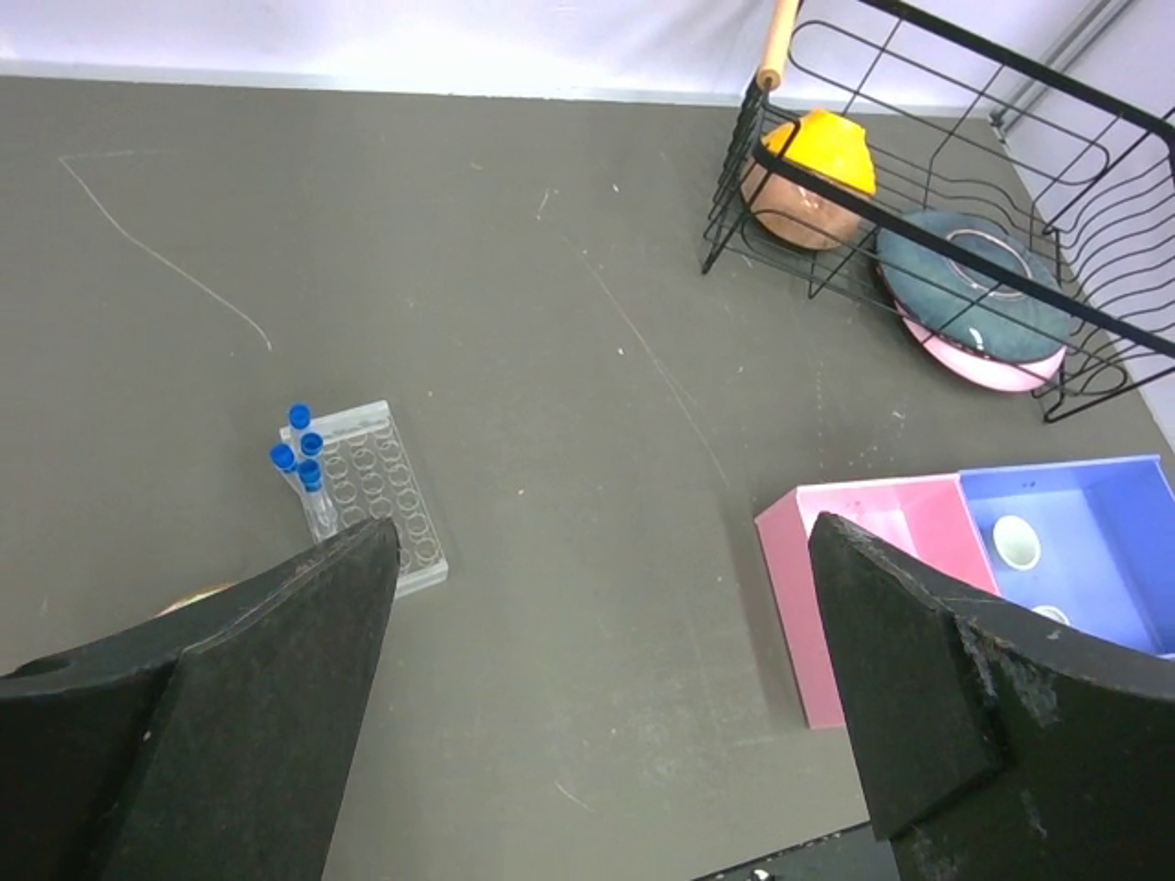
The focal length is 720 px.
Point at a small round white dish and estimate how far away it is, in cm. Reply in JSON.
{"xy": [1014, 536], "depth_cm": 61.1}
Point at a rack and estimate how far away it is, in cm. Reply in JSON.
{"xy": [1091, 206], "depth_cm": 83.9}
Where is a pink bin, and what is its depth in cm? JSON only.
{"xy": [920, 514], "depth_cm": 61.0}
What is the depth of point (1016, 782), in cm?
7.4
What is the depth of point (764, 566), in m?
0.579
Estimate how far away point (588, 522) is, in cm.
55.7
